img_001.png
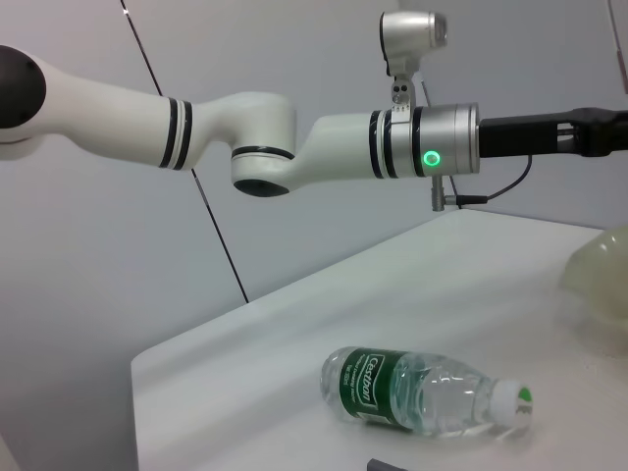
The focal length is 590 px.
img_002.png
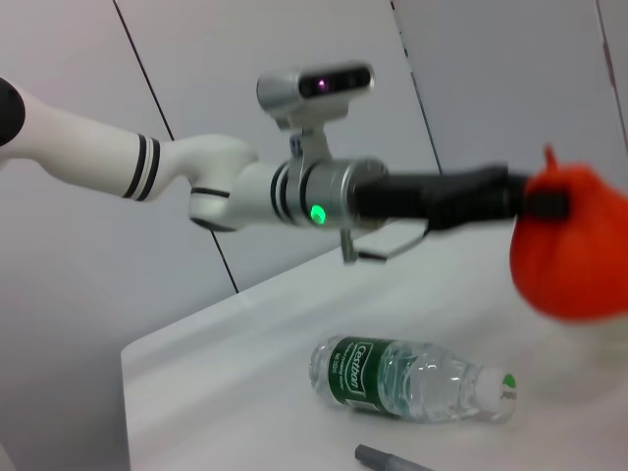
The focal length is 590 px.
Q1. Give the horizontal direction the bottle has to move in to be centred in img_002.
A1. left

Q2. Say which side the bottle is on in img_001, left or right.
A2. right

